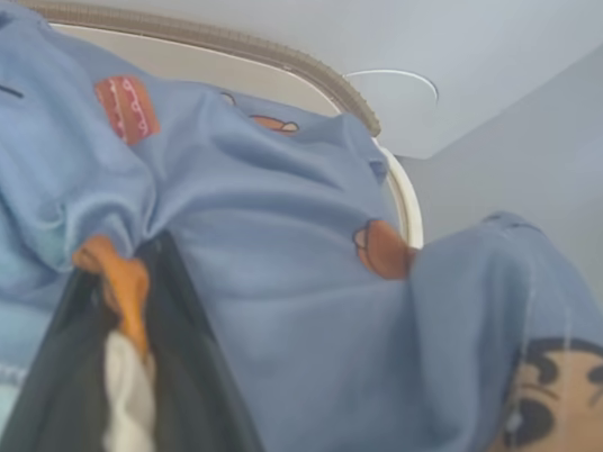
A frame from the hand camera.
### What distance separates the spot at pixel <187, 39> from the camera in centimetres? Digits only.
33.0

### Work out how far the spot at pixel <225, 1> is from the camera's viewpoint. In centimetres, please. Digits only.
32.3

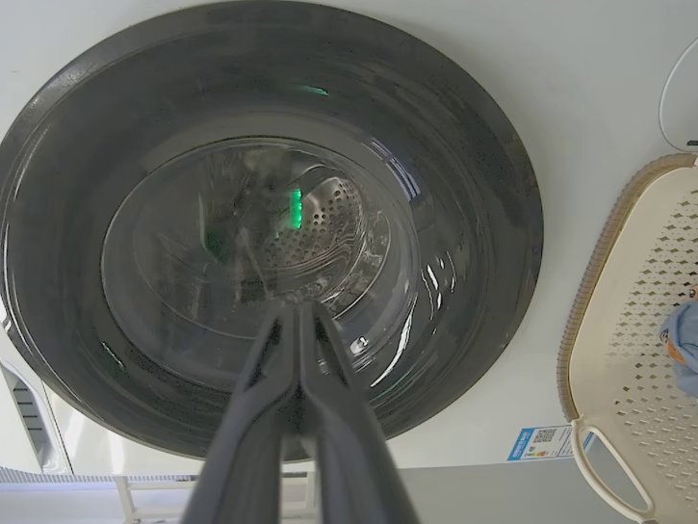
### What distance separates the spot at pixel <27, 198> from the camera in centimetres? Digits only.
30.8

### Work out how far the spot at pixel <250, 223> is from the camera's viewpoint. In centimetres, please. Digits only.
46.0

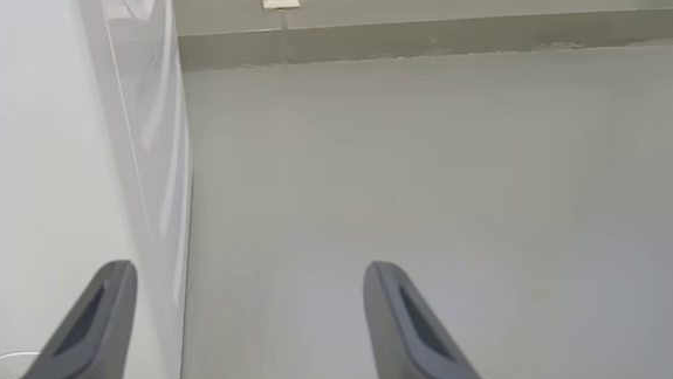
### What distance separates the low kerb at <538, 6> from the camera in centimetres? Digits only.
114.0

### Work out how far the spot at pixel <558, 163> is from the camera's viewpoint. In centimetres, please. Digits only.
86.5

